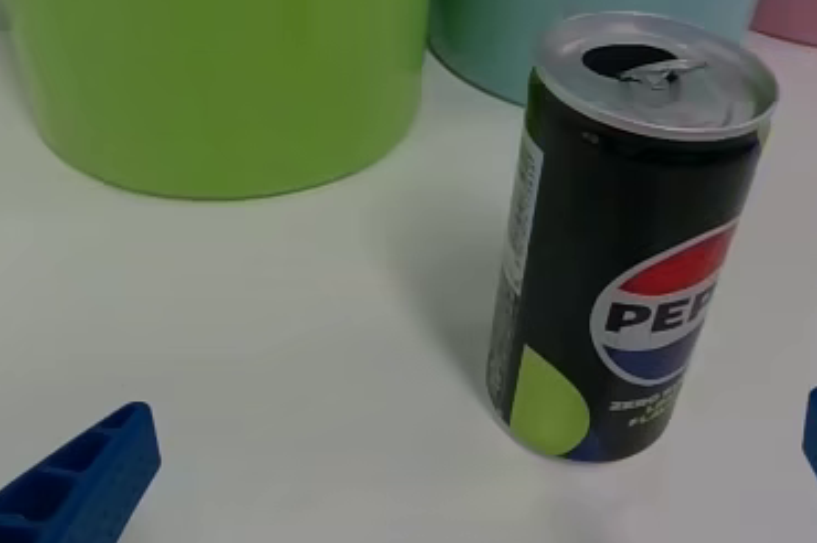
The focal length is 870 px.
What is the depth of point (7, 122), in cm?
32.1
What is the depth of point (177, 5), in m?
0.252
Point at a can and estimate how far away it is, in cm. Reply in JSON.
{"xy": [634, 168], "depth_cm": 16.9}
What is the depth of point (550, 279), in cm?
19.2
